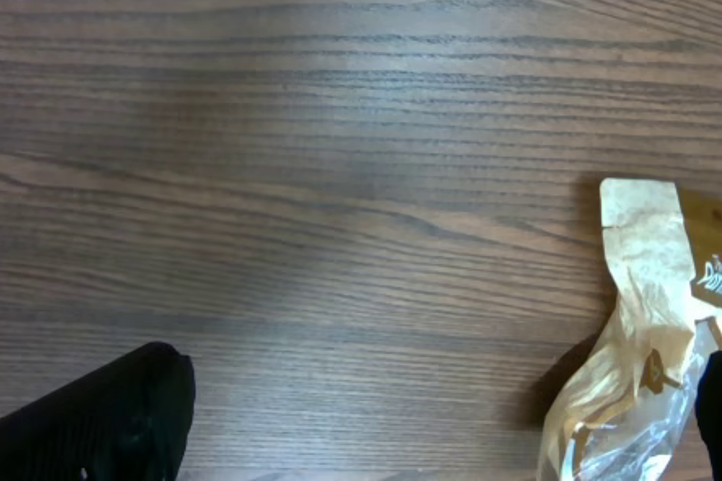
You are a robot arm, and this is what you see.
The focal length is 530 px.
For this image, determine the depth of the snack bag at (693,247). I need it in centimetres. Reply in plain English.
The snack bag at (693,247) appears at a camera distance of 28.0 cm.

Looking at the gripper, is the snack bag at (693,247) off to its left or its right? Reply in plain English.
The snack bag at (693,247) lies to the gripper's right.

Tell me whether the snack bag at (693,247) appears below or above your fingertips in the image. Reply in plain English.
In the image, the snack bag at (693,247) is above the fingertips.

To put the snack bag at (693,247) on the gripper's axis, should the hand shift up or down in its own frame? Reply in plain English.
For pointing at the snack bag at (693,247), the required vertical shift in the gripper's frame is down.

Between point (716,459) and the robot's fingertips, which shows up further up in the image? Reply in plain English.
The robot's fingertips are further up in the image.

